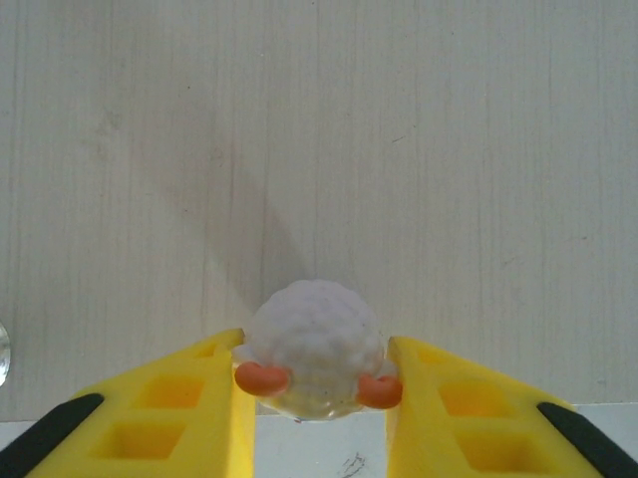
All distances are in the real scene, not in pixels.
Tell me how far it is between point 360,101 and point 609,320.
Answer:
It comes to 10.7 centimeters.
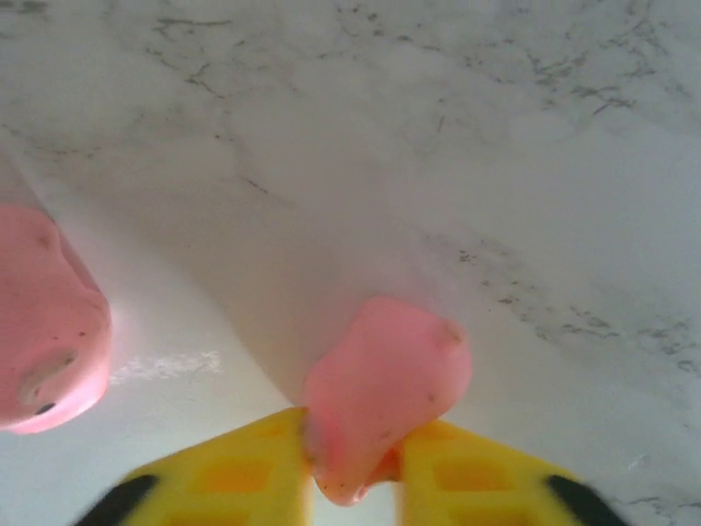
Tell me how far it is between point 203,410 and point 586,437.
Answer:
It comes to 10.0 centimeters.
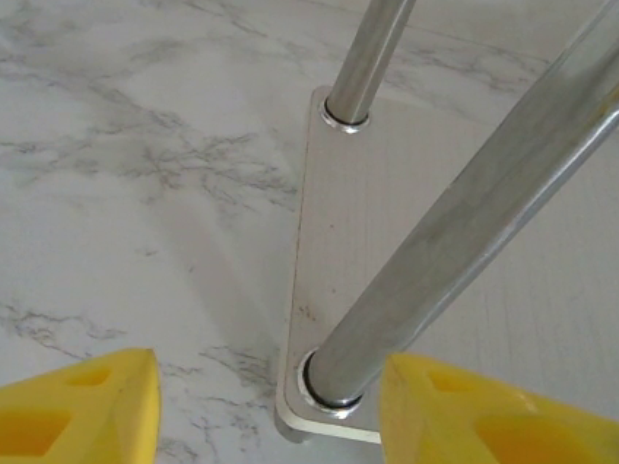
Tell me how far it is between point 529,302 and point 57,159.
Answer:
It comes to 28.2 centimeters.
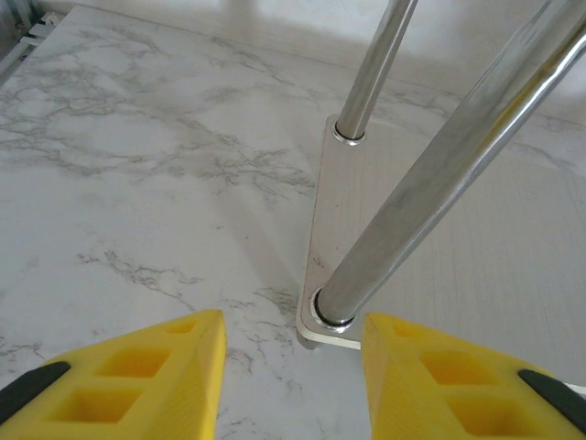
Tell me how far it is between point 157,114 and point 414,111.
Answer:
It comes to 30.9 centimeters.
